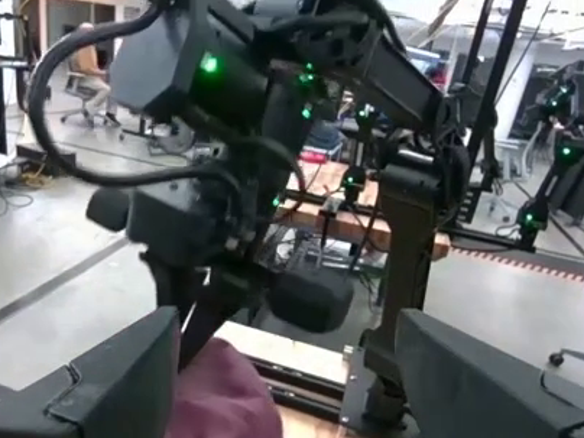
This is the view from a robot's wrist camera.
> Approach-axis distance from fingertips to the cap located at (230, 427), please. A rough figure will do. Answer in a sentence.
For the fingertips to be even with the cap located at (230, 427), the arm must advance 6 in.
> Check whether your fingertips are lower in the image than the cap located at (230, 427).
No.
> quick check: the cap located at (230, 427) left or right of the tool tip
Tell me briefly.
The cap located at (230, 427) lies to the gripper's left.
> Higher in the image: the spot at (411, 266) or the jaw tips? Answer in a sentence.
In the image, the spot at (411, 266) appears higher than the jaw tips.
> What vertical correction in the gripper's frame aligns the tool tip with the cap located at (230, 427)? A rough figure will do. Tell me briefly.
You'd move 6 in down.
